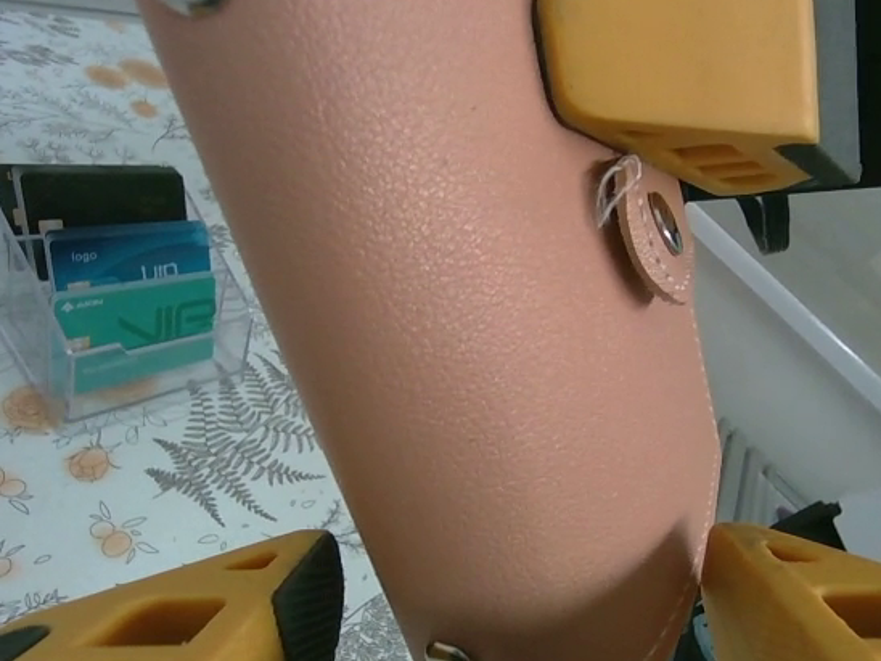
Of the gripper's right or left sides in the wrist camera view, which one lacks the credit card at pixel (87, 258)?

right

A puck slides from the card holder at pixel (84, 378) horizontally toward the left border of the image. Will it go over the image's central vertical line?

no

